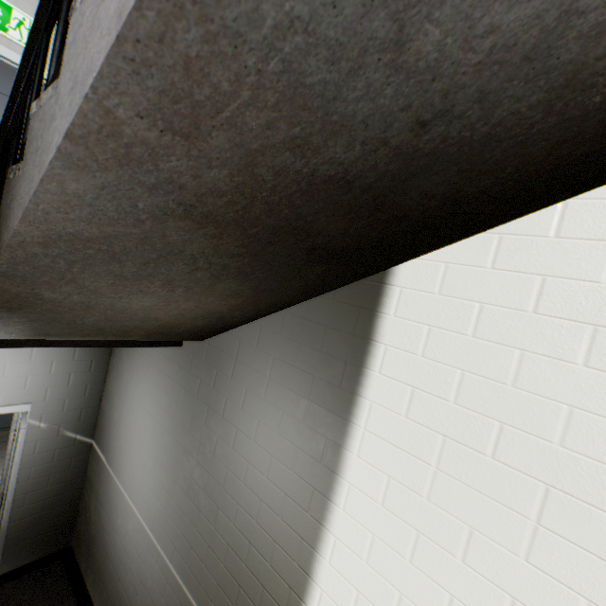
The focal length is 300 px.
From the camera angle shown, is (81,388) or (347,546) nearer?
(347,546)

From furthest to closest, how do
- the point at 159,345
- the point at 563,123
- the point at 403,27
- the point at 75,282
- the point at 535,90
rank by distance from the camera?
the point at 159,345, the point at 75,282, the point at 563,123, the point at 535,90, the point at 403,27

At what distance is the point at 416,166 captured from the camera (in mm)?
896

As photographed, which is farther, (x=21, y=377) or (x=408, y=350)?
(x=21, y=377)

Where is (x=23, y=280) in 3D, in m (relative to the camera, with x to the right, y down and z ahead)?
(-1.06, -0.08, 1.15)

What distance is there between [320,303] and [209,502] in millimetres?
1919

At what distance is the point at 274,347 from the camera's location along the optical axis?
2234 millimetres

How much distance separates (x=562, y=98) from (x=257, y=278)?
1242 millimetres

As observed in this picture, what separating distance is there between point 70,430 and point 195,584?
258cm

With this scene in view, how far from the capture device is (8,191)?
3.31ft

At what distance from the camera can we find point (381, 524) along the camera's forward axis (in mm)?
1619

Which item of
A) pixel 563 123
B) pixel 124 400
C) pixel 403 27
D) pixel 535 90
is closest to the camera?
pixel 403 27

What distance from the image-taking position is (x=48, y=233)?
0.90m

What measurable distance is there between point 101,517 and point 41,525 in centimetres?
91

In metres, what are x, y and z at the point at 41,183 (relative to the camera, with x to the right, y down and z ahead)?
(-0.62, -0.28, 0.72)

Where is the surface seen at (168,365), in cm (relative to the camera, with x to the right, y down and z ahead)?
(-139, 65, 312)

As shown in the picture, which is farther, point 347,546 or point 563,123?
point 347,546

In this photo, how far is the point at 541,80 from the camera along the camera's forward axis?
2.23 feet

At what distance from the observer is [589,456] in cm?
116

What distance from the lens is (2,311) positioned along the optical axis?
4.55 feet

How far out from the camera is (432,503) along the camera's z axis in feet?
4.85

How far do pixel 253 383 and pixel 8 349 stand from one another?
2.92 m

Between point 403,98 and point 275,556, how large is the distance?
101 inches
